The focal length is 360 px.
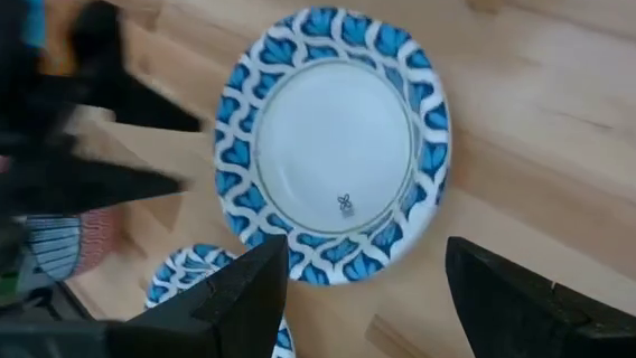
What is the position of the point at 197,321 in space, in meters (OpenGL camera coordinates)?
(-0.019, -0.023, -0.058)

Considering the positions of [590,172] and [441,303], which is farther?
[441,303]

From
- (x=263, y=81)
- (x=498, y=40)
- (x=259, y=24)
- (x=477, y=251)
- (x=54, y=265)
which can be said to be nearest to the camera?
(x=477, y=251)

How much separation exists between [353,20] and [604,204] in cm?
18.5

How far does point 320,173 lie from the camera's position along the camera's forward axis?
29.6 cm

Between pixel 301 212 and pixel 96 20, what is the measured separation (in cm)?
19.8

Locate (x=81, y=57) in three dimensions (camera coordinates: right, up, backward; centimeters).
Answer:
(-16.1, 8.2, -25.6)

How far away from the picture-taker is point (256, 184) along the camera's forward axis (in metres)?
0.306

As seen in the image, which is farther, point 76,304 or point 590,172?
point 76,304

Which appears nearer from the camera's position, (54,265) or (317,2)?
(317,2)

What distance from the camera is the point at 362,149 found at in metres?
0.276

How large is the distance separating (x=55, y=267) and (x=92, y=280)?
3.47 inches

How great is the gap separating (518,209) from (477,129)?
0.188ft

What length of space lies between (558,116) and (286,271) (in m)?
0.196

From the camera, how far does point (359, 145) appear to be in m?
0.277

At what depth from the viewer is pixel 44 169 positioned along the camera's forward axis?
0.208 m

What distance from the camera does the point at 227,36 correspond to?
353mm

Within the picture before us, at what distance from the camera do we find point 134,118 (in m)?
0.278

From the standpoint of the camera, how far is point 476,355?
8.6cm

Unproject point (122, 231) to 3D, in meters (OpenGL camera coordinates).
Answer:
(-0.236, -0.063, -0.449)

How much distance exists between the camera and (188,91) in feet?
1.261

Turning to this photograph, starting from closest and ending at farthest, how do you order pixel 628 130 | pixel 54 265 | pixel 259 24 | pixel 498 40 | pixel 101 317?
pixel 628 130 → pixel 498 40 → pixel 259 24 → pixel 54 265 → pixel 101 317

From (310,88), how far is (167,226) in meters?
0.228
